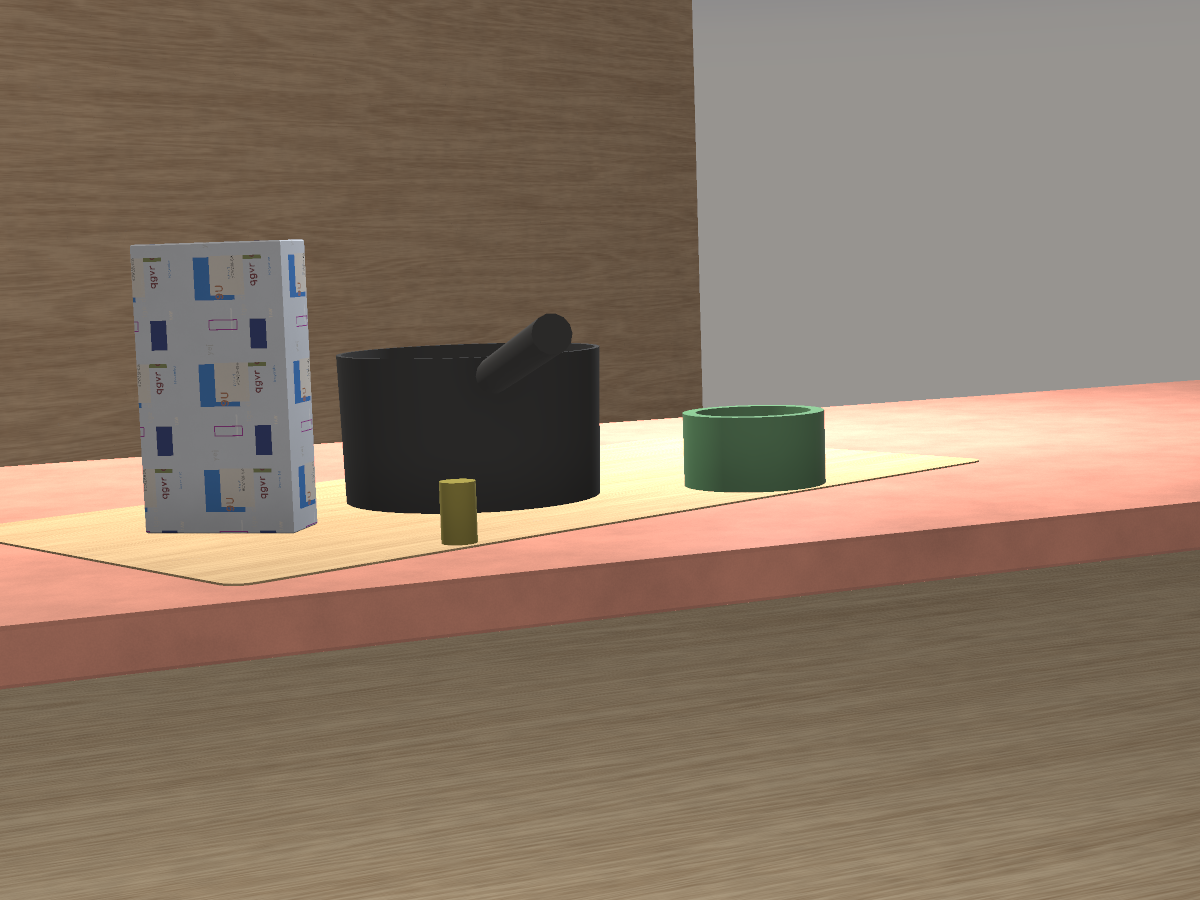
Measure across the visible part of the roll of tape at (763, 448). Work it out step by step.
True size: about 9.1 cm
Edges: (684, 450), (824, 447)
Size in pixels = sqrt((824 - 684)^2 + (450 - 447)^2) = 140 px
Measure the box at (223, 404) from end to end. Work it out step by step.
True size: about 16.8 cm
Edges: (216, 242), (230, 532)
Size in pixels = sqrt((230 - 216)^2 + (532 - 242)^2) = 290 px
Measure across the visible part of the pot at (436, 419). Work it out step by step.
True size: about 16.3 cm
Edges: (341, 426), (599, 407)
Size in pixels = sqrt((599 - 341)^2 + (426 - 407)^2) = 259 px
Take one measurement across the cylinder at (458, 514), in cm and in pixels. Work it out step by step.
True size: about 3.6 cm
Edges: (457, 479), (459, 544)
Size in pixels = sqrt((459 - 457)^2 + (544 - 479)^2) = 65 px
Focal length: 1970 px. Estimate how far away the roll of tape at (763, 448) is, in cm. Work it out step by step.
Distance = focal length * true size / size in pixels = 1970 * 9.1 / 140 = 128.1 cm
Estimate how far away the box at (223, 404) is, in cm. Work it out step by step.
Distance = focal length * true size / size in pixels = 1970 * 16.8 / 290 = 114.1 cm
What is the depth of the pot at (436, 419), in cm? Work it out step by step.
Distance = focal length * true size / size in pixels = 1970 * 16.3 / 259 = 124.0 cm
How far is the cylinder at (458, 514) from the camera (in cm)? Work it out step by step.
Distance = focal length * true size / size in pixels = 1970 * 3.6 / 65 = 109.1 cm
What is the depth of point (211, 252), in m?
1.13
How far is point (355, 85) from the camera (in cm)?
534.5
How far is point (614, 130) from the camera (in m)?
6.22
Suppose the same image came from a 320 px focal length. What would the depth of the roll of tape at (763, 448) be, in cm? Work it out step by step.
Distance = focal length * true size / size in pixels = 320 * 9.1 / 140 = 20.8 cm
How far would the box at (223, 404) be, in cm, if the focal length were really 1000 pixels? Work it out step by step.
Distance = focal length * true size / size in pixels = 1000 * 16.8 / 290 = 57.9 cm
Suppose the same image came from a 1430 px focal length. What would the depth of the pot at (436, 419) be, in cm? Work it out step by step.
Distance = focal length * true size / size in pixels = 1430 * 16.3 / 259 = 90.0 cm
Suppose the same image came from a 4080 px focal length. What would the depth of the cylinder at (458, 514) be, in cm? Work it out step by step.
Distance = focal length * true size / size in pixels = 4080 * 3.6 / 65 = 226.0 cm
